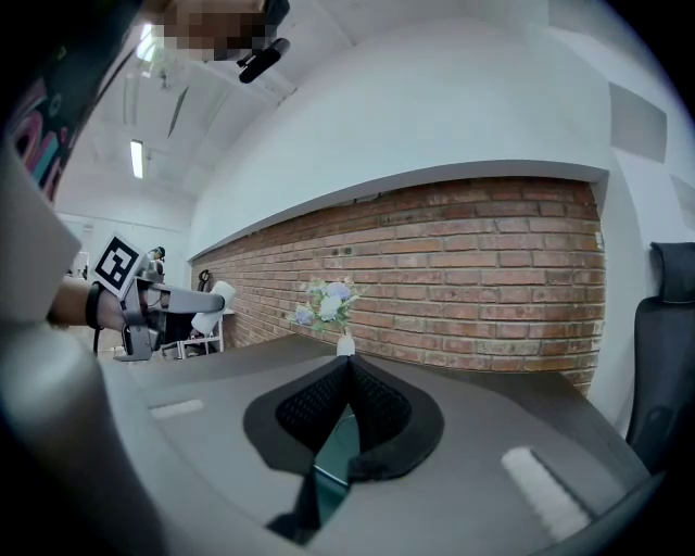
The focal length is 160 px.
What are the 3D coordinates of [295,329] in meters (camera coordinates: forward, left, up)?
(0.871, 0.308, -0.311)

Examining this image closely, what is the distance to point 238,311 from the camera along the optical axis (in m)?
1.29

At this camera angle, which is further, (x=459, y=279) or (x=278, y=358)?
(x=278, y=358)

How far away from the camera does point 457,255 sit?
0.49 meters

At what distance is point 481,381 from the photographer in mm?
359

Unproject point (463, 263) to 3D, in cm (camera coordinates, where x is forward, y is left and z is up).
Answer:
(48.5, -37.8, 3.8)

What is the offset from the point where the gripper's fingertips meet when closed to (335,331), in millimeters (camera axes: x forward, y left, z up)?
(628, 65, -214)

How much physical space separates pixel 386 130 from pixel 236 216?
4.099 ft

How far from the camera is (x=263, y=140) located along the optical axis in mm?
1052

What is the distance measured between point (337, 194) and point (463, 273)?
22.30 inches

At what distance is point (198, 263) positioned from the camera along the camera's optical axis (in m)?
2.48

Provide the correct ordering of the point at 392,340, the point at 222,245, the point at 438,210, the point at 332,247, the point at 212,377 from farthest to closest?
1. the point at 222,245
2. the point at 332,247
3. the point at 392,340
4. the point at 438,210
5. the point at 212,377

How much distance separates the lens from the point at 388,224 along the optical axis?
0.63 meters

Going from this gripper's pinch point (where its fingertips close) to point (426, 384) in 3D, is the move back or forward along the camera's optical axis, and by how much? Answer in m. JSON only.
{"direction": "forward", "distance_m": 0.286}

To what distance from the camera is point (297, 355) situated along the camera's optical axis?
0.59m

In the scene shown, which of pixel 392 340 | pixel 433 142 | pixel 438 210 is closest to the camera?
pixel 433 142

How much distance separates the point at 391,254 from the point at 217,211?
1.99 m

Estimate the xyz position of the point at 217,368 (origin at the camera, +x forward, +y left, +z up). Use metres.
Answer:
(0.409, 0.441, -0.313)

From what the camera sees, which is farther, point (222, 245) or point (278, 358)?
point (222, 245)

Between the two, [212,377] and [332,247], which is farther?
[332,247]

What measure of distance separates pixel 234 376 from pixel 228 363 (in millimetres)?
100

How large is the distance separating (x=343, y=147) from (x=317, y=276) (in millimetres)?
610

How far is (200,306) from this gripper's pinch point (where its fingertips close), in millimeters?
198

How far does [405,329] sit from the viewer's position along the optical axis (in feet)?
1.88

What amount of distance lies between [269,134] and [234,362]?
1.57 m

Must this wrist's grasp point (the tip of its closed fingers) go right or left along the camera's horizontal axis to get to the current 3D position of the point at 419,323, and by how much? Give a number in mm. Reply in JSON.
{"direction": "right", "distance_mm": 255}

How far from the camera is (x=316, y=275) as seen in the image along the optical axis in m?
0.81
